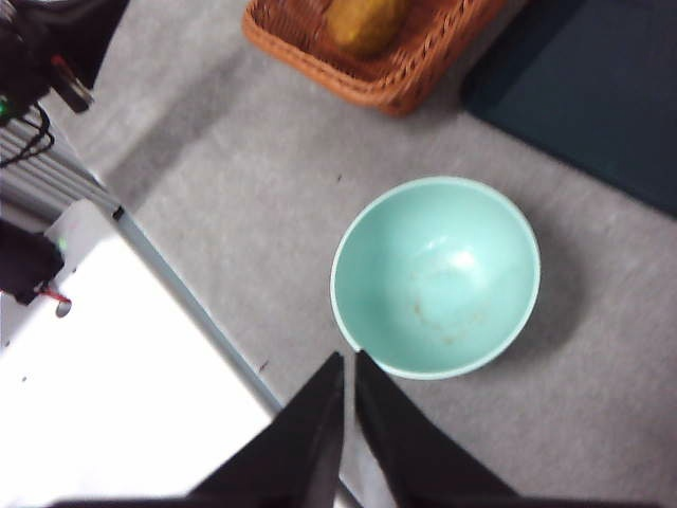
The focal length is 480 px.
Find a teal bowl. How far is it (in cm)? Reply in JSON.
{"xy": [436, 270], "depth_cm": 32.8}
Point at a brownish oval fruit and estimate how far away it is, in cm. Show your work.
Pixel: (361, 25)
Edge pixels: (328, 28), (399, 28)
Apparent size = 399 - 328 = 71 px
Actual size: about 5.8 cm
Depth = focal length * actual size / apparent size = 480 * 5.8 / 71 = 39.2 cm
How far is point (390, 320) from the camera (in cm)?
32.0
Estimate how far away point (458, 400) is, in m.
0.294
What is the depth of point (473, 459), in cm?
7.5
